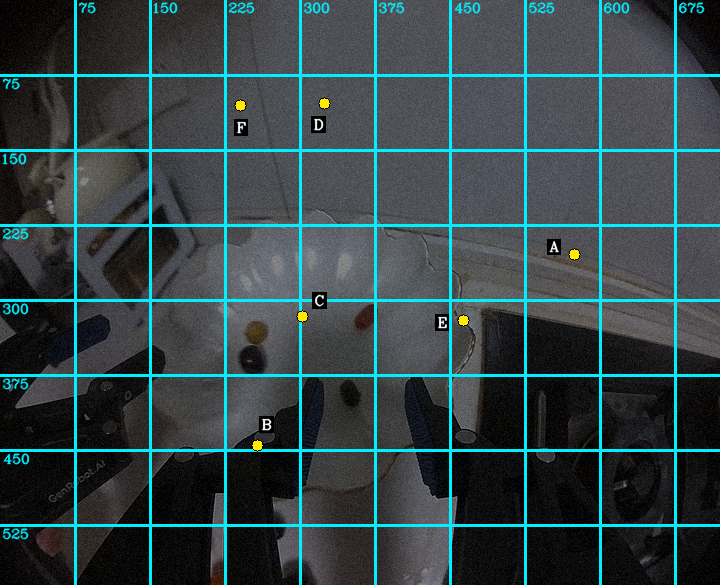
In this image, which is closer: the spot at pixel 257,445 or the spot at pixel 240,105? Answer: The spot at pixel 257,445.
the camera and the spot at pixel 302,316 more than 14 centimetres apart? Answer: Yes.
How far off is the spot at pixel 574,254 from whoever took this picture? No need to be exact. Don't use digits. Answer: Twenty-six centimetres.
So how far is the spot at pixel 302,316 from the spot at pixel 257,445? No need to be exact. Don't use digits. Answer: Twenty-three centimetres.
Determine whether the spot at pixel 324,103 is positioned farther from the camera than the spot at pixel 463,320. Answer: No.
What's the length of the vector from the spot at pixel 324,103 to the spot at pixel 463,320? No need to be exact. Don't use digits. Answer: Twenty-seven centimetres.
